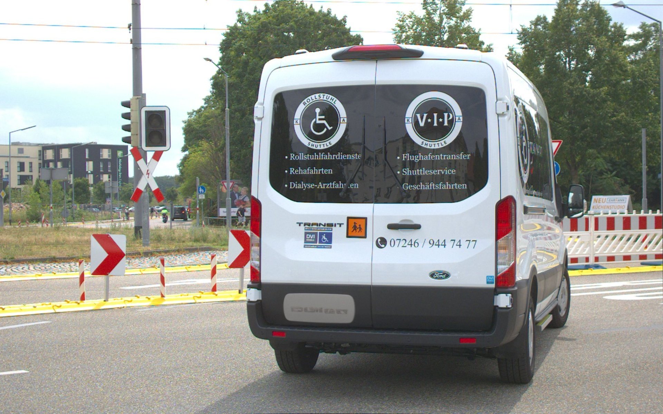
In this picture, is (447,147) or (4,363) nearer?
(447,147)

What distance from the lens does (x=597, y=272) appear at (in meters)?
20.5

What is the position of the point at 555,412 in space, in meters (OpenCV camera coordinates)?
(1.53, 1.41, 8.04)

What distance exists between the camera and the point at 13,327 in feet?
39.8

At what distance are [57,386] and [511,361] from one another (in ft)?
11.1

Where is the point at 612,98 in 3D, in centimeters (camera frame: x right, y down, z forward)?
(1286, -470, 5380)

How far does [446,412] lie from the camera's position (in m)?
7.98

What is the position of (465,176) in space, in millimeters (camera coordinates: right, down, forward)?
(915, -174, 7944)

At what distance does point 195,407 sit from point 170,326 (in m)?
4.45

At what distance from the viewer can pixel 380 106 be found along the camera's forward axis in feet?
26.4

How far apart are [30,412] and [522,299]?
3.36 metres

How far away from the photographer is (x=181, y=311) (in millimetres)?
13928

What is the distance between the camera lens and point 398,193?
26.4 ft

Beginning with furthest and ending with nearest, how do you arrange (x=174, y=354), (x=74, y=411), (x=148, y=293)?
(x=148, y=293)
(x=174, y=354)
(x=74, y=411)

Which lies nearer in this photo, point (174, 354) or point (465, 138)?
point (465, 138)

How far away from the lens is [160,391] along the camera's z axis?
859cm

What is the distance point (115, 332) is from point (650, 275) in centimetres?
1158

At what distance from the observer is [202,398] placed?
8342 mm

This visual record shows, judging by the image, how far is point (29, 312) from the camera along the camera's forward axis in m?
13.6

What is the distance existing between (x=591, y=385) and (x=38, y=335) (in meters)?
6.03

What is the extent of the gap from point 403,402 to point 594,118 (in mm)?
49664

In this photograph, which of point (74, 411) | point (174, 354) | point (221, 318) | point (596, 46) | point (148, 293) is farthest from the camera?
point (596, 46)

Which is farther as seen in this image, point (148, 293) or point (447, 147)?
point (148, 293)
